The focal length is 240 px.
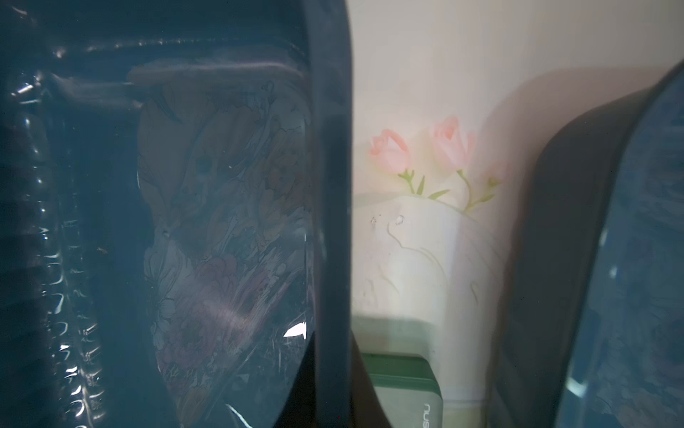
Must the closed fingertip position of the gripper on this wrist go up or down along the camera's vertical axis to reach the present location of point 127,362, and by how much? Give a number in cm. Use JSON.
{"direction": "down", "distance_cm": 3.5}

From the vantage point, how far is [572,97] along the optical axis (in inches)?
5.43

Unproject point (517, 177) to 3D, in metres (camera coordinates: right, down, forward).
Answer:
(0.112, -0.017, 0.146)

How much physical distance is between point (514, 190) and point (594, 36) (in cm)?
8.8

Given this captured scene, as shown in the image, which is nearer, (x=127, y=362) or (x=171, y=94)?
(x=171, y=94)

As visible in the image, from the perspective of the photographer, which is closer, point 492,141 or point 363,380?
point 363,380

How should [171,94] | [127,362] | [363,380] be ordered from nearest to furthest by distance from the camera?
[363,380] → [171,94] → [127,362]

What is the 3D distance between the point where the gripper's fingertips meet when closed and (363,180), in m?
0.092

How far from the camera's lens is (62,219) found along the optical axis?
12.6 centimetres

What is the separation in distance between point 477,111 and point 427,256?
8.9 cm

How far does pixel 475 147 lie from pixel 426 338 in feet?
0.400

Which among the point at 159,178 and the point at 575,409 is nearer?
the point at 575,409

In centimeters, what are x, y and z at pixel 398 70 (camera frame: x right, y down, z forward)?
(3.9, -7.8, 14.7)

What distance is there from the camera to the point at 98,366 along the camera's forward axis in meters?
0.140

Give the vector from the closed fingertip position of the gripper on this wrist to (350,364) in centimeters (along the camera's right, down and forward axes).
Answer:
(0.4, -1.5, -3.7)

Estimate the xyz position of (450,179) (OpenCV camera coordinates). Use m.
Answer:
(0.072, -0.016, 0.150)

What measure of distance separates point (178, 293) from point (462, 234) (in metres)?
0.171

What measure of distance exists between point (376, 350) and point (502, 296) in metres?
0.091

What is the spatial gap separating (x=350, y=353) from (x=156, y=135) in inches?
4.98

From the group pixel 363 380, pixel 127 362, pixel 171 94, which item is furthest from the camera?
pixel 127 362

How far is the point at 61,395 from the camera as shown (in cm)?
13.7

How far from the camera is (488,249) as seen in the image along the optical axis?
153 millimetres

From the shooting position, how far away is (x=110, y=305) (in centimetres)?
13.5

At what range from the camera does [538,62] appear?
13.8 cm

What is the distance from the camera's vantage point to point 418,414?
0.471 ft

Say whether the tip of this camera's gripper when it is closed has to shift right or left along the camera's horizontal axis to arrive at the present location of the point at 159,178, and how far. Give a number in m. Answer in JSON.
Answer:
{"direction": "left", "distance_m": 0.088}

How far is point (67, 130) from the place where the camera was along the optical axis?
12.1 centimetres
